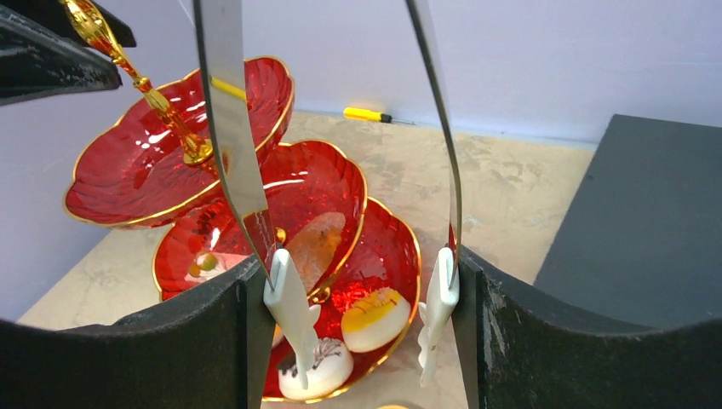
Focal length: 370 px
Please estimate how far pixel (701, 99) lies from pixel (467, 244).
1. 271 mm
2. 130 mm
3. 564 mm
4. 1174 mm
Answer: 1
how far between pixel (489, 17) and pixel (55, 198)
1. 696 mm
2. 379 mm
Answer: 1
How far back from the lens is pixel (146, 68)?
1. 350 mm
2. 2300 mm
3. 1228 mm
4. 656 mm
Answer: 4
